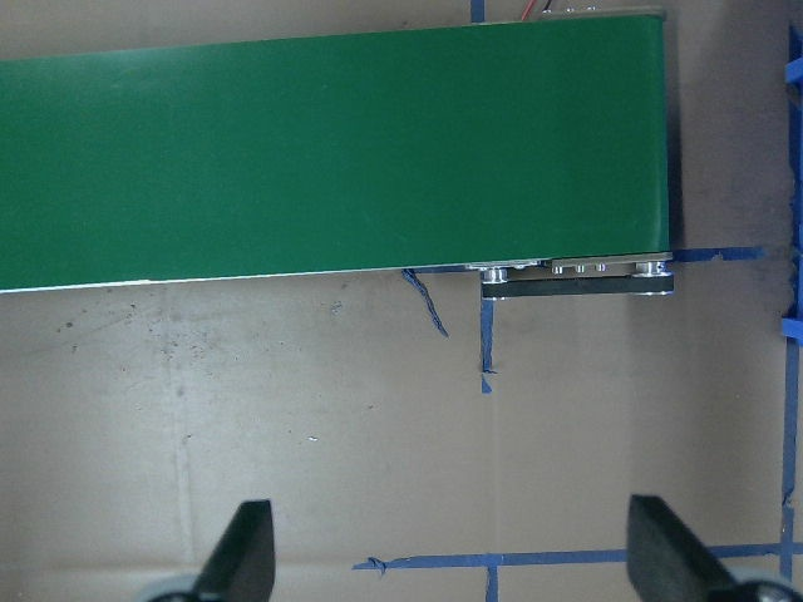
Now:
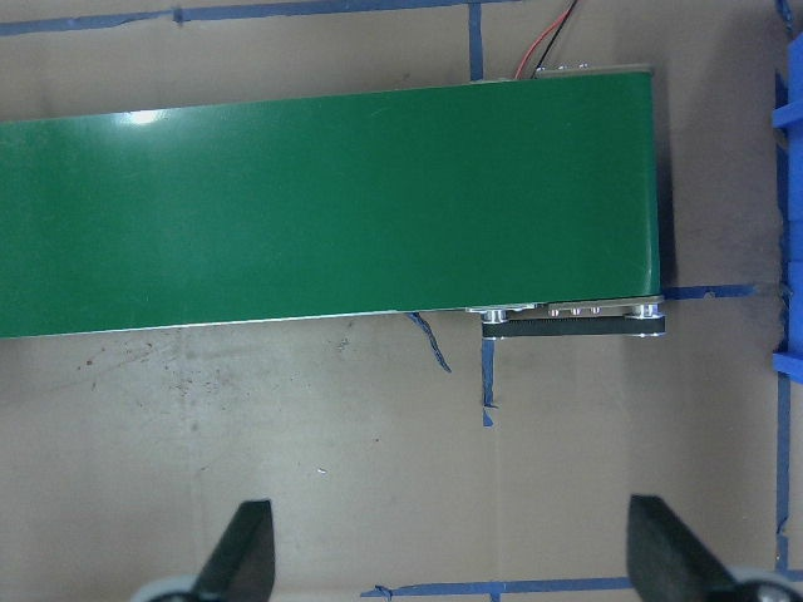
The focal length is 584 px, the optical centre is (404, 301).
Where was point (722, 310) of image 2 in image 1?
[730, 273]
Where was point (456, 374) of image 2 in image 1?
[453, 338]
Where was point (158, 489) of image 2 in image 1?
[142, 457]
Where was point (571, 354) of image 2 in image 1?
[573, 318]
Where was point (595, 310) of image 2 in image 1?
[600, 267]
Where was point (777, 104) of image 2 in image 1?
[790, 58]
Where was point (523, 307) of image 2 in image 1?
[526, 264]
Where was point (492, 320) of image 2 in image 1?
[492, 279]
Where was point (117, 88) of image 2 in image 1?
[99, 34]
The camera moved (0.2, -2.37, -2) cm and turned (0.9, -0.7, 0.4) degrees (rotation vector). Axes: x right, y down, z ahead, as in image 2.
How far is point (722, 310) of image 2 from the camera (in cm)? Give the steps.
Match in image 1: (730, 273)
Lens distortion: small
Corrected for the turn = (730, 273) rotated by (-0.9, 0.7, -0.4) degrees = (739, 280)
Parallax in y = 280 - 310 = -30 px
Pixels from centre = 280 - 301 = -21 px
Depth = (focal length · move down - pixels from centre · move ahead) / parallax = (584 · (-2.37) - (-21) · (-2)) / (-30) = (-1384.08 - 42) / (-30) = -1426.08 / (-30) = 47.5 cm
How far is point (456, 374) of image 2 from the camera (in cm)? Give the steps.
Match in image 1: (453, 338)
Lens distortion: small
Corrected for the turn = (453, 338) rotated by (-0.9, 0.7, -0.4) degrees = (461, 347)
Parallax in y = 347 - 374 = -27 px
Pixels from centre = 347 - 301 = 46 px
Depth = (focal length · move down - pixels from centre · move ahead) / parallax = (584 · (-2.37) - 46 · (-2)) / (-27) = (-1384.08 - (-92)) / (-27) = -1292.08 / (-27) = 47.9 cm
